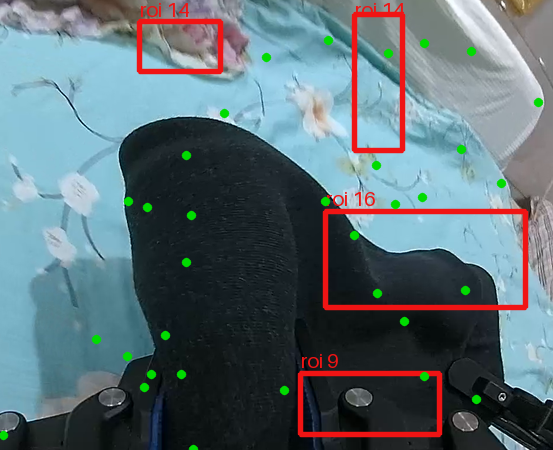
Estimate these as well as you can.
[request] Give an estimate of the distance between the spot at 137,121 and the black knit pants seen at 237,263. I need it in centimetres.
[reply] 21.4 cm
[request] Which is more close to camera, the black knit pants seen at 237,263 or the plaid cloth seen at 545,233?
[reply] the black knit pants
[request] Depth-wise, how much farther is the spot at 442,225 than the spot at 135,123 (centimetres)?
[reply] 21.4 cm
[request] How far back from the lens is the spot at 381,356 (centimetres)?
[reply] 15.9 cm
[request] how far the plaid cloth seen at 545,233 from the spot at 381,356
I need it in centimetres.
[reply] 162.8 cm
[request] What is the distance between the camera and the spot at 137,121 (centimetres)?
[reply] 26.7 cm
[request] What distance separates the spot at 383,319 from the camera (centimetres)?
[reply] 16.0 cm
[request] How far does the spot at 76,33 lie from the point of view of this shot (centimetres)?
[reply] 27.5 cm
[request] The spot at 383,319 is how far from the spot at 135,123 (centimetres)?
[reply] 23.0 cm
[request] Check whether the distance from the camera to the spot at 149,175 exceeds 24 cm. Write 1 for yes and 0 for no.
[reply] 0
